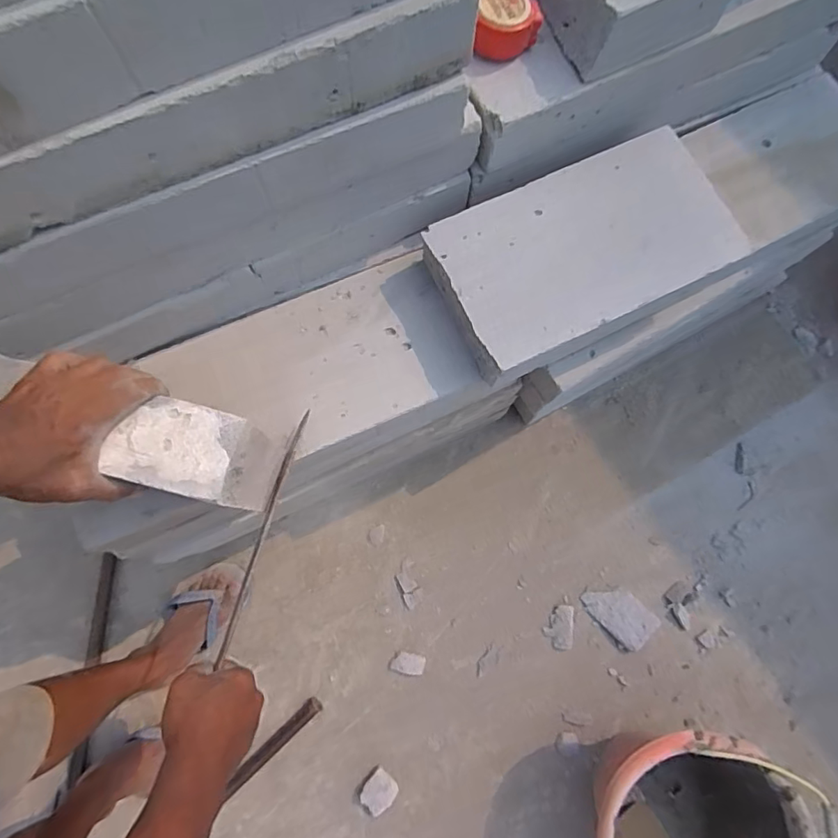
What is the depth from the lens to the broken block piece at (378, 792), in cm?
86.3
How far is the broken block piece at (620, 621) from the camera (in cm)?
94.0
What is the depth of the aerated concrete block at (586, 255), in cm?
65.5
